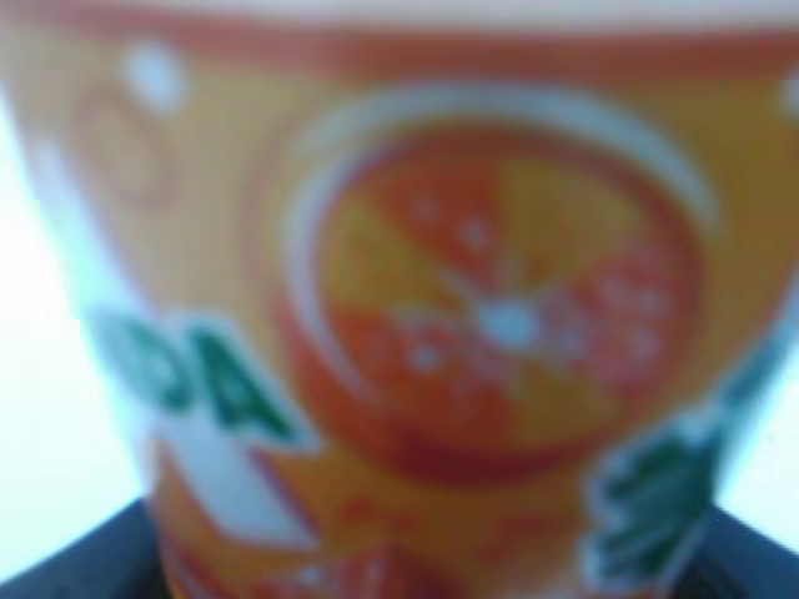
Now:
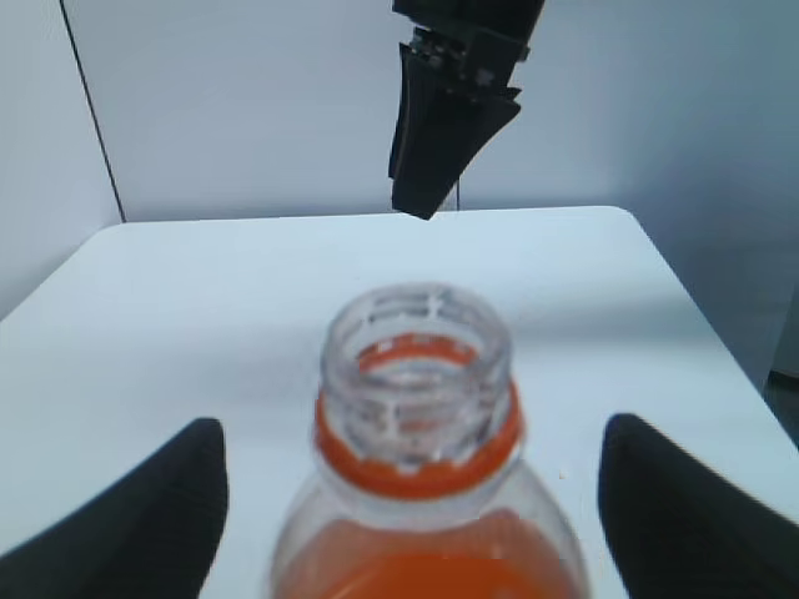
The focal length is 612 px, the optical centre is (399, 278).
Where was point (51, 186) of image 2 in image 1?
out of view
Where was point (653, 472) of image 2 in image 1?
on the gripper
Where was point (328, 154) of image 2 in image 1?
out of view
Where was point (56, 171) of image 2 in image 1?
out of view
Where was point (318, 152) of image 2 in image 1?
out of view
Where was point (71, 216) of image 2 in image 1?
out of view
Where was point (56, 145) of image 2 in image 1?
out of view
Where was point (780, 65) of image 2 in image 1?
out of view
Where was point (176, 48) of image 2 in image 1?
out of view
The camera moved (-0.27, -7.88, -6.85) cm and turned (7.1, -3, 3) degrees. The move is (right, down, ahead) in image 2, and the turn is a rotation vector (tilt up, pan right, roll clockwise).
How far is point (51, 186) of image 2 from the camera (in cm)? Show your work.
Same point in image 1: out of view, so can't triangulate
Estimated depth: about 63.1 cm
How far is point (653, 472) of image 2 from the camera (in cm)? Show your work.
Same point in image 1: it moves with the camera, so can't triangulate
Estimated depth: about 9.3 cm
